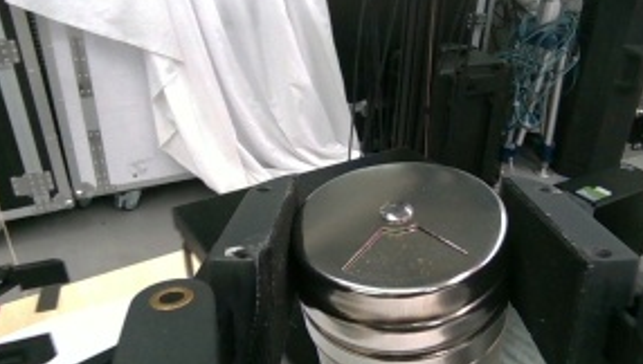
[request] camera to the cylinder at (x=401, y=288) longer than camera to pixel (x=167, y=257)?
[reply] No
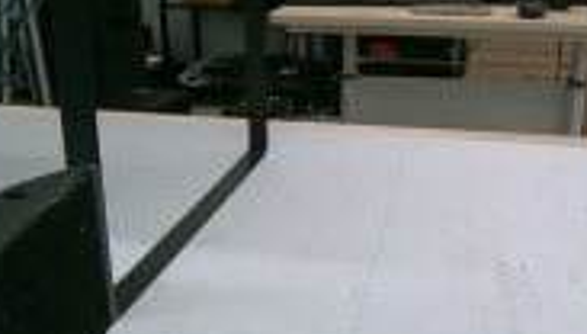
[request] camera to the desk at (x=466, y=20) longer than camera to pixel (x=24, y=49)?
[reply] No
